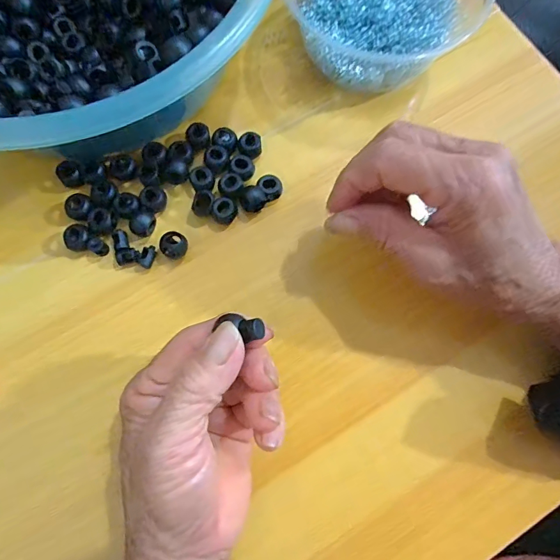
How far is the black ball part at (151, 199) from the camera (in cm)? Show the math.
Edge pixels: (139, 198), (167, 198)
Real size ≈ 1.9 cm
Size in the image = 167 - 139 = 28 px
Focal length ≈ 400 px
Distance from the camera = focal length · real size / size in the image = 400 · 1.9 / 28 = 27.1 cm
